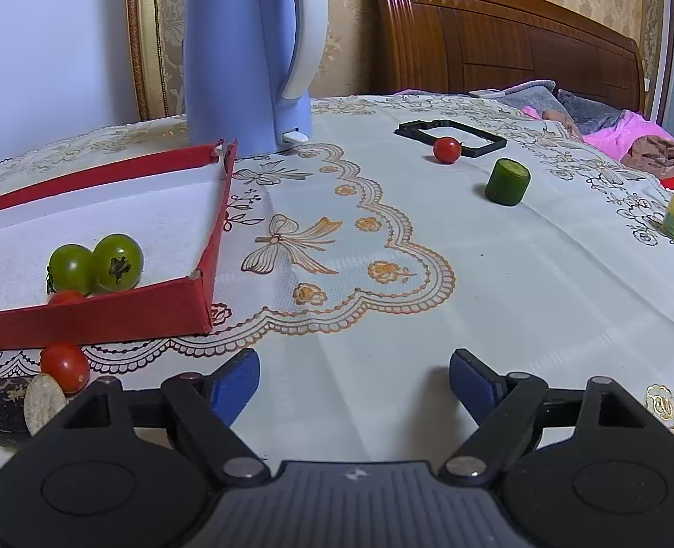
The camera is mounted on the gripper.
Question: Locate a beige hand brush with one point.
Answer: I can't see the beige hand brush here.

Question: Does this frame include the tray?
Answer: yes

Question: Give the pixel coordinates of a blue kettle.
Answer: <253, 48>

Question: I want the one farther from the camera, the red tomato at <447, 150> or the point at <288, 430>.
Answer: the red tomato at <447, 150>

